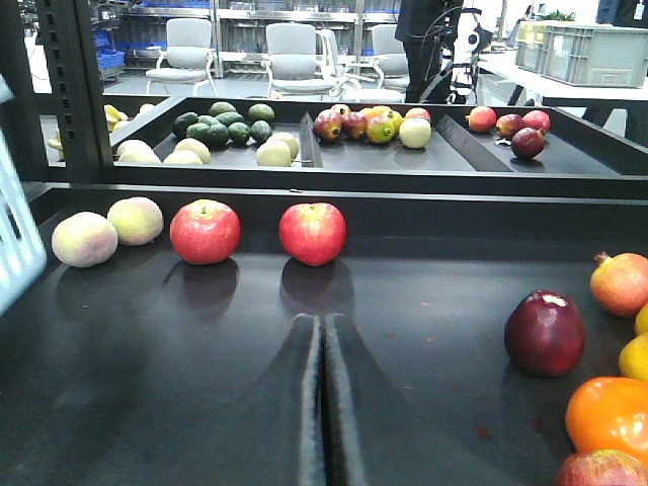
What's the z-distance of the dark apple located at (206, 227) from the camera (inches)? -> I'd estimate 27.3 in.
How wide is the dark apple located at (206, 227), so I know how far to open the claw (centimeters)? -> Something like 9.8 cm.
